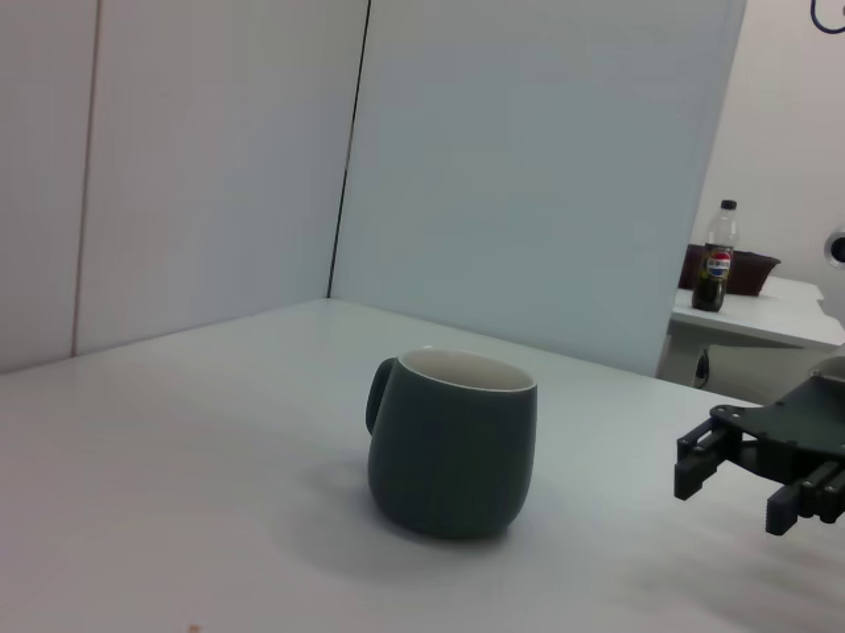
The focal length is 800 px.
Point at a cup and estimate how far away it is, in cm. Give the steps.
Position in the image: (450, 414)
Edge pixels: (372, 439), (534, 449)
Apparent span = √((534 - 372)² + (449 - 439)²) = 162 px
Physical span ≈ 9.1 cm
Distance from the camera = focal length × physical span / apparent span = 800 × 9.1 / 162 = 44.9 cm
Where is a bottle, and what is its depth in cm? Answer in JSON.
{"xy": [708, 293], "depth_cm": 168.5}
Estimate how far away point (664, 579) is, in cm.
43.0
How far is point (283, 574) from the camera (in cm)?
38.1
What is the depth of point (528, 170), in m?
0.88
